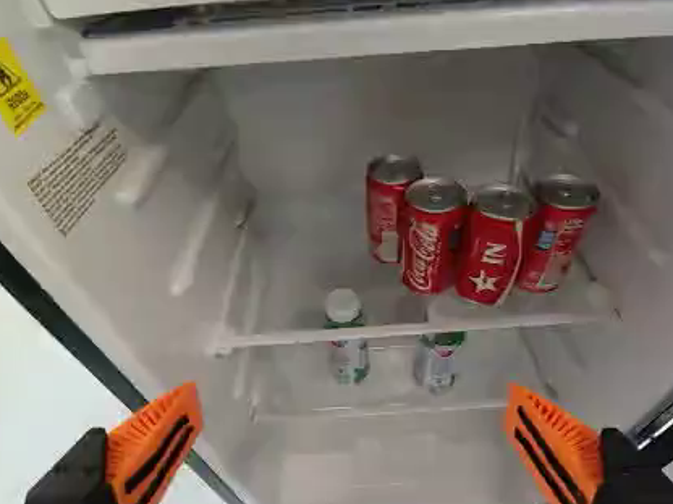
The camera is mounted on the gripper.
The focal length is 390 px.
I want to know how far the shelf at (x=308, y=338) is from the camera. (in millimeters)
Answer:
It's 365 millimeters away.
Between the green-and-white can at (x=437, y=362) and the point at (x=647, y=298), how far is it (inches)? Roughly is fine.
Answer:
My estimate is 9 inches.
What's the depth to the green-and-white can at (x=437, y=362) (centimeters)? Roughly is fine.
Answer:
The green-and-white can at (x=437, y=362) sits about 45 centimeters away.
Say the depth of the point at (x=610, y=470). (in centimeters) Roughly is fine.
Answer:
Looks like 11 centimeters.
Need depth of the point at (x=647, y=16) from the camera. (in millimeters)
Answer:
About 212 millimeters.
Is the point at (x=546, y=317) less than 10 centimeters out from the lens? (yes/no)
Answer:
No
